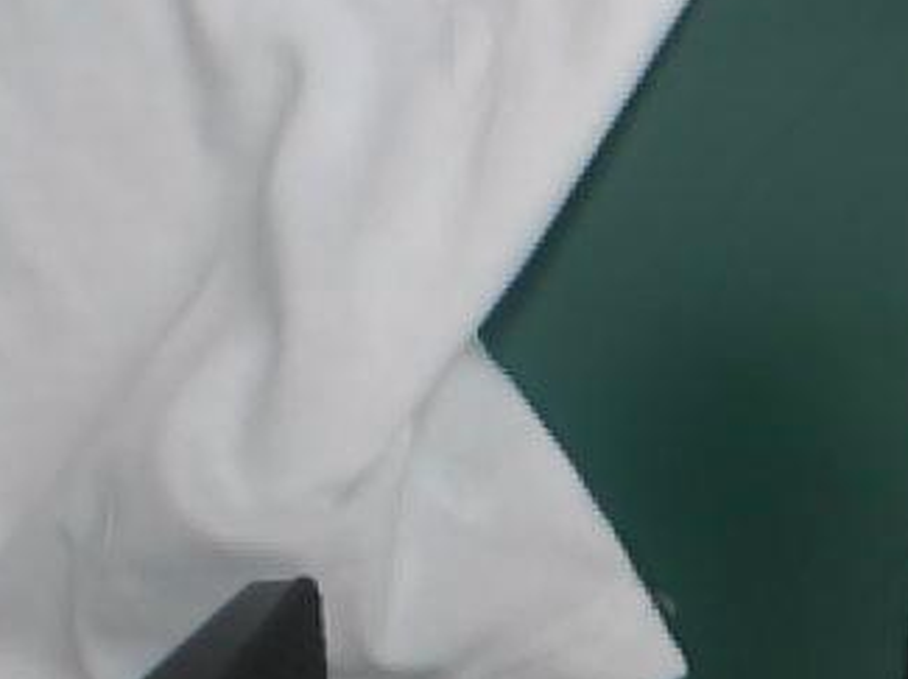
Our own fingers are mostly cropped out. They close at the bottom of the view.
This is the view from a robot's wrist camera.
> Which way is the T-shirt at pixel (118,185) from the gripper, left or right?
Going by the photo, left.
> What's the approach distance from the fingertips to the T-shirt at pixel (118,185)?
That'd be 183 millimeters.
